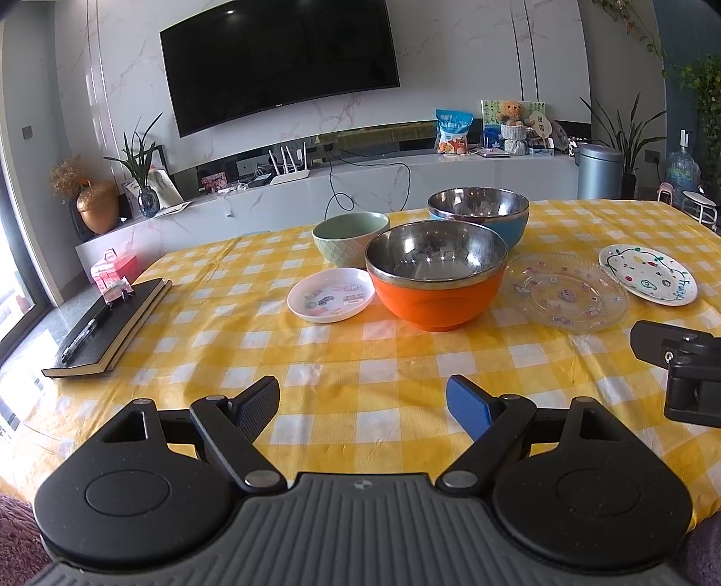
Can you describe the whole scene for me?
Several bowls and plates sit on a table covered with a yellow and white checked cloth, with a dark notebook and pen off to the left. Black gripper parts fill the bottom of the view. Behind the table are a wall-mounted TV and a long ledge holding plants, a white router and other small items.

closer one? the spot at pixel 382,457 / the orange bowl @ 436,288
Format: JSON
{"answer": "spot at pixel 382,457"}

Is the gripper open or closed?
The gripper is open.

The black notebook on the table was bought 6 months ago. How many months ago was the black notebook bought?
The black notebook was bought 6 months ago.

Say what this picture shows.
A black robot gripper faces a table with a yellow checked cloth, set with bowls and plates, in a room with a large TV on the wall.

